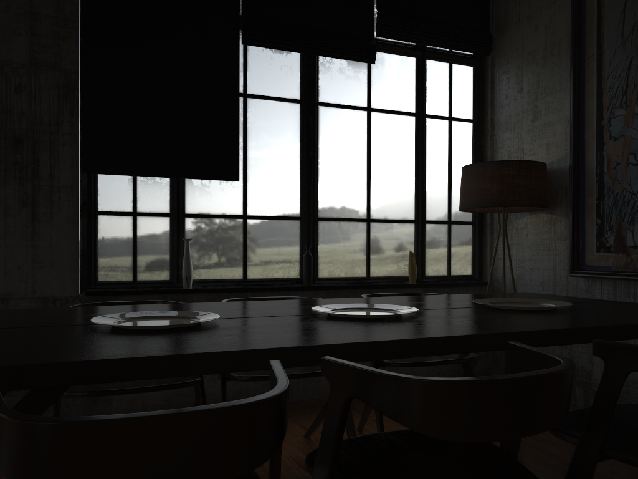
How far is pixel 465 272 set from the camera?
18.4ft

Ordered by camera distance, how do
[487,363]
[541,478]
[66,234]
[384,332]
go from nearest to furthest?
1. [384,332]
2. [541,478]
3. [66,234]
4. [487,363]

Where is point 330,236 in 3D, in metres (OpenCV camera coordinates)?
(0.10, -0.19, 5.03)

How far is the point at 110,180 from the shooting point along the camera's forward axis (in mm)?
4310

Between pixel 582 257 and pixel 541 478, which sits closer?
pixel 541 478

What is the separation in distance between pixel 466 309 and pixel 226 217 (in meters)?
2.40

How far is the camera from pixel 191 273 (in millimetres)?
4433

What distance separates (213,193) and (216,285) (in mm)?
766

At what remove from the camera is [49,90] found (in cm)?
404

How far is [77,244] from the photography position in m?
4.13

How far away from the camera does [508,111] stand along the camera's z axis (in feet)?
17.7

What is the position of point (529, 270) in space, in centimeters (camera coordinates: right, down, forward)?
(196, 13, 513)

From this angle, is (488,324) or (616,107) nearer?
(488,324)

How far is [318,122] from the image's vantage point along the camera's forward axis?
196 inches

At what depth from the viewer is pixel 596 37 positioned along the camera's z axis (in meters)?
4.38

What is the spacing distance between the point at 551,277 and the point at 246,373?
305 centimetres

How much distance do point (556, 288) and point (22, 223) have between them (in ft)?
14.2

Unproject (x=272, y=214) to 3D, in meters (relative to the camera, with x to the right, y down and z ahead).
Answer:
(-0.41, -0.38, 4.82)

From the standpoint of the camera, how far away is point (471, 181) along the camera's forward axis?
470 centimetres

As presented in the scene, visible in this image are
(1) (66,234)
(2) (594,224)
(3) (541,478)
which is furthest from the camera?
(2) (594,224)

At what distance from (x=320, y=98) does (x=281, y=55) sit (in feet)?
1.66

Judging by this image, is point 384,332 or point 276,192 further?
point 276,192

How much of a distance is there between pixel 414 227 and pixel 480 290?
951mm
